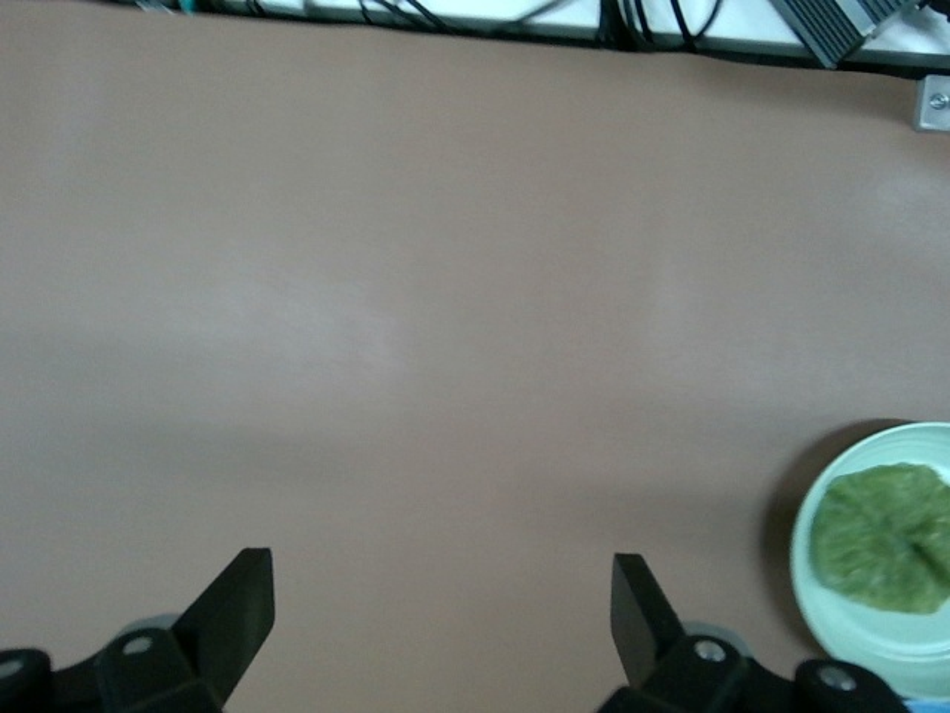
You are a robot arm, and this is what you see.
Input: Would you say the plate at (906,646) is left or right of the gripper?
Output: Right for the plate at (906,646).
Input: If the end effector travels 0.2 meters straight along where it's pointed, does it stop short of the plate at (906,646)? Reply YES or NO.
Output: YES
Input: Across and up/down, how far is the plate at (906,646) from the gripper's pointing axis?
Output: Shift 0.324 meters to the right and 0.169 meters down.
